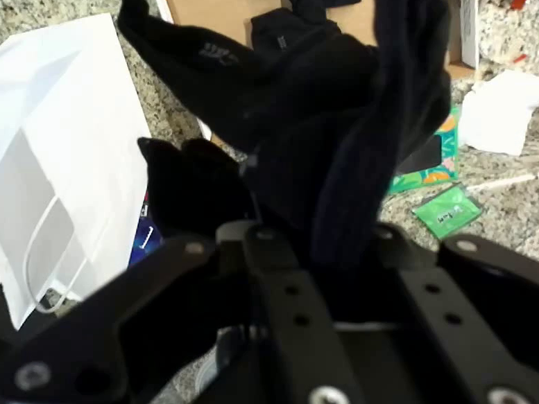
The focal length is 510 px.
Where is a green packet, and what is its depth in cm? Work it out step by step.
Location: (449, 211)
Edge pixels: (427, 225), (469, 199)
Size in the image = √((469 - 427)² + (225 - 199)²) = 49 px
Actual size ≈ 7.0 cm
Depth = focal length · actual size / size in the image = 510 · 7.0 / 49 = 72.9 cm
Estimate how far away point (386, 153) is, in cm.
11.6
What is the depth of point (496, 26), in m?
0.73
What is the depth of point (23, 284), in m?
0.55
